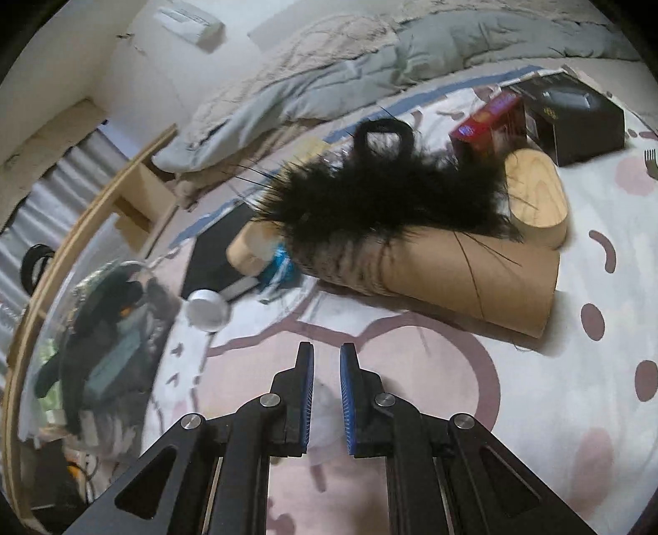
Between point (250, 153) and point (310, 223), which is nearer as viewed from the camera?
point (310, 223)

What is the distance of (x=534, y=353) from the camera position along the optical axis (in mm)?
94

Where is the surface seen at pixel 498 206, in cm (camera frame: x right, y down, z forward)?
(10.8, -4.1, 13.6)

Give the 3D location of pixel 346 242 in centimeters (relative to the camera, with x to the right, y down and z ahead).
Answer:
(1.0, -1.5, 15.4)

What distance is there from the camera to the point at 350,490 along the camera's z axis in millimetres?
100

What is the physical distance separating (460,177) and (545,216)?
60 mm

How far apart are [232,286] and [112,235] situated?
0.241 meters

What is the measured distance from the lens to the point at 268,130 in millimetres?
606

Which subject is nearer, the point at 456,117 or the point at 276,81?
the point at 456,117

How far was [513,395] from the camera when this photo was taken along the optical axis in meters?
0.089

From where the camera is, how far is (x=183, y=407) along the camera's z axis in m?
0.220

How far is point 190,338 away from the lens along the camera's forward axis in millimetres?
300

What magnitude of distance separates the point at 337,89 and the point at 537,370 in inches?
24.10

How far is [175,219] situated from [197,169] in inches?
10.10

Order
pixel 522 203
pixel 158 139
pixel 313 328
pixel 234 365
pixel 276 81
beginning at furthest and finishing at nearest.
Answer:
pixel 158 139, pixel 276 81, pixel 234 365, pixel 313 328, pixel 522 203

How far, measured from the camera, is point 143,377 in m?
0.293

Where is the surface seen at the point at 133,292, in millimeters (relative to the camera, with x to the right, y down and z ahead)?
(-312, 35, 322)

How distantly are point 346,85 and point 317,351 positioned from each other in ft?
1.845

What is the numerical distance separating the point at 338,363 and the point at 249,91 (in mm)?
712

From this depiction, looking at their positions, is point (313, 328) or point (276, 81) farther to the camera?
point (276, 81)

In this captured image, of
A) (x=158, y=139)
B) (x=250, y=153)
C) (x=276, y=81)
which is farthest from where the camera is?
(x=158, y=139)

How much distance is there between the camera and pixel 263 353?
203mm

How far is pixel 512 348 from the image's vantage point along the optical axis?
0.340 feet
